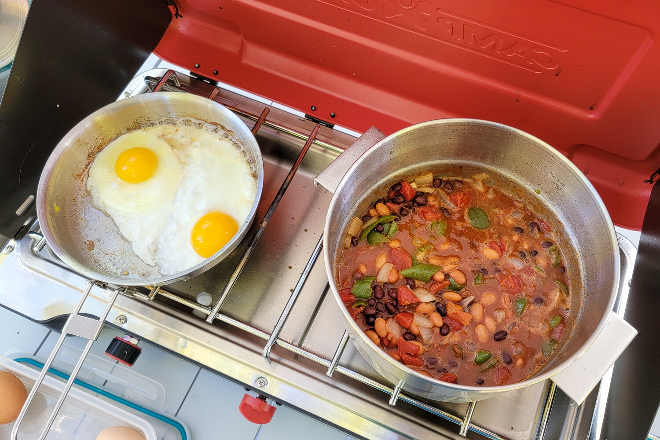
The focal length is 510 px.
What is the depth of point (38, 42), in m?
0.45
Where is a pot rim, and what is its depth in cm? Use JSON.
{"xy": [413, 371], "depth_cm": 33.5}
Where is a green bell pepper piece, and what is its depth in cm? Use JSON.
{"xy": [421, 272], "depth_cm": 43.4}
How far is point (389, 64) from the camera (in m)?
0.49
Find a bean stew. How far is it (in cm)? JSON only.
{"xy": [456, 280], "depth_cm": 43.4}
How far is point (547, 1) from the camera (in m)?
0.38
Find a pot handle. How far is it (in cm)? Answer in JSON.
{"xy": [595, 359], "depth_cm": 36.4}
